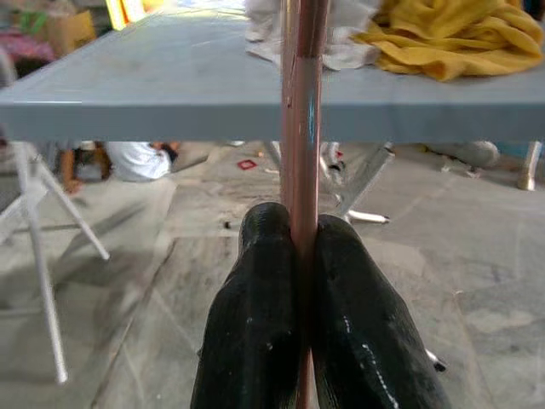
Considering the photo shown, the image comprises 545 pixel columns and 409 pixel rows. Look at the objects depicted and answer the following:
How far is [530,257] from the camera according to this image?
1162 mm

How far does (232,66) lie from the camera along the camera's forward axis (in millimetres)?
420

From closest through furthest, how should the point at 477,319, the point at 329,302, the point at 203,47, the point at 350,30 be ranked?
the point at 329,302, the point at 350,30, the point at 203,47, the point at 477,319

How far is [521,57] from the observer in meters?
0.39

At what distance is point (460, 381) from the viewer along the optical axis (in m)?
0.83

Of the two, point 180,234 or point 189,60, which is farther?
point 180,234

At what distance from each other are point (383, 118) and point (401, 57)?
10.8 cm

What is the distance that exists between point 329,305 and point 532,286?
50.90 inches

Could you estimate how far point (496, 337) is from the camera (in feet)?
3.02

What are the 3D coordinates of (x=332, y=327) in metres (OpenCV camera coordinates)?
(0.010, 0.021, 0.059)

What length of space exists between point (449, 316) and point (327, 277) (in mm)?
1071

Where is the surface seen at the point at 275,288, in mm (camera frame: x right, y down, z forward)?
(0, 15, 62)

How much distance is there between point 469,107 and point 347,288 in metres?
0.33

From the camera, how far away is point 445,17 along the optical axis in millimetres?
403

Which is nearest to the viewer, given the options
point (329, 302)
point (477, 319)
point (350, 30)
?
point (329, 302)

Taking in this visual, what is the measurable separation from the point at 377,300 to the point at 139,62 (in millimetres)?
470

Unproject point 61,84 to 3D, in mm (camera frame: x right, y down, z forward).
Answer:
(-233, -129, 373)

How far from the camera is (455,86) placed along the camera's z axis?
1.177ft

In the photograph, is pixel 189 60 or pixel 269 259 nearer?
pixel 269 259

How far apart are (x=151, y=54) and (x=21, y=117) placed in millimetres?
194

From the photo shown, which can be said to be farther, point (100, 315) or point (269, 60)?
point (100, 315)

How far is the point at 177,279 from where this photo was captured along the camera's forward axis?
3.542 ft

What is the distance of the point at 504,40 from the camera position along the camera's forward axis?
0.39 m
